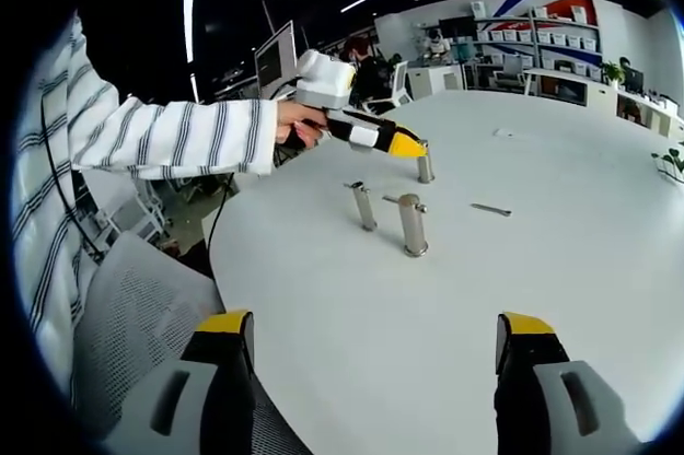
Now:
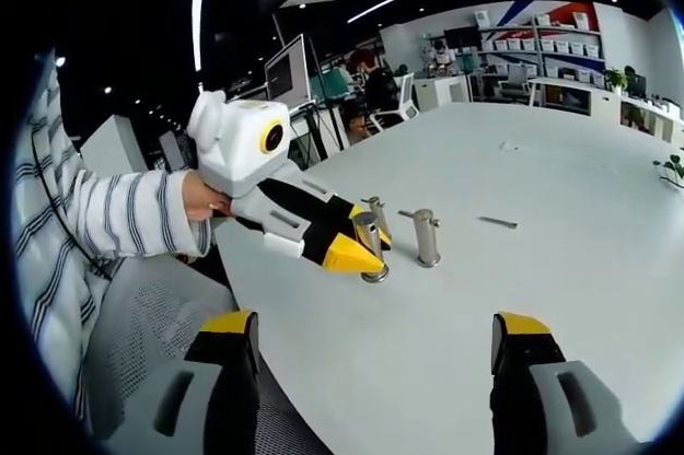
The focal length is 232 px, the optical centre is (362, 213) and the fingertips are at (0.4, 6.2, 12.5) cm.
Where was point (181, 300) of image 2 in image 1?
[167, 292]
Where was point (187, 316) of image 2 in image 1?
[174, 310]
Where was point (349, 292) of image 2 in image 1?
[334, 283]
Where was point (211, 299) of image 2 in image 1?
[197, 292]
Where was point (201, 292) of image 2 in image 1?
[187, 285]
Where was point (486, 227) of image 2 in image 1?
[478, 214]
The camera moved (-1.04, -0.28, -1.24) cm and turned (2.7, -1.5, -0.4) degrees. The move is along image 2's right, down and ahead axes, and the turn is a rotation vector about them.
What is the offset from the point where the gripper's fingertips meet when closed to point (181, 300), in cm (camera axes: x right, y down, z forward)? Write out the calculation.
Match in image 1: (167, 292)
Lens distortion: too large to triangulate
Depth: about 20.7 cm
Right of the camera: about -22.5 cm
Down from the camera: about 10.8 cm
From the fingertips = (right, down, depth) - fingertips = (-22.5, 10.8, 20.7) - (0.4, 6.2, 12.5) = (-22.9, 4.6, 8.2) cm
Would closing now pinch that exact spot? no
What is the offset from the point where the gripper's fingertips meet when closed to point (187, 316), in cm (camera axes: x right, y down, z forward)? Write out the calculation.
Match in image 1: (174, 310)
Lens distortion: too large to triangulate
Depth: about 19.6 cm
Right of the camera: about -20.7 cm
Down from the camera: about 12.2 cm
From the fingertips = (right, down, depth) - fingertips = (-20.7, 12.2, 19.6) - (0.4, 6.2, 12.5) = (-21.1, 6.0, 7.1) cm
Would closing now pinch that exact spot? no
